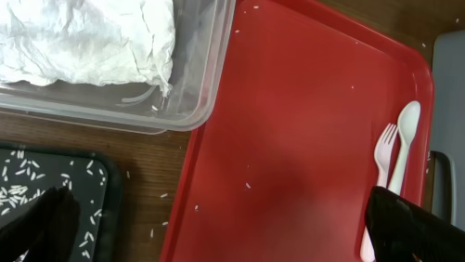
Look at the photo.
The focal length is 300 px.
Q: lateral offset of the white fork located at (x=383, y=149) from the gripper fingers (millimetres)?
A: right 190 mm
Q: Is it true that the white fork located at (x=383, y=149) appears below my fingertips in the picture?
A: no
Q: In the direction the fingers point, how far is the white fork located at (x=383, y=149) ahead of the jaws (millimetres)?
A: 219 mm
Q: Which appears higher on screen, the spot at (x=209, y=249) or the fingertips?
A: the fingertips
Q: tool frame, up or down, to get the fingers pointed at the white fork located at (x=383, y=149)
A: down
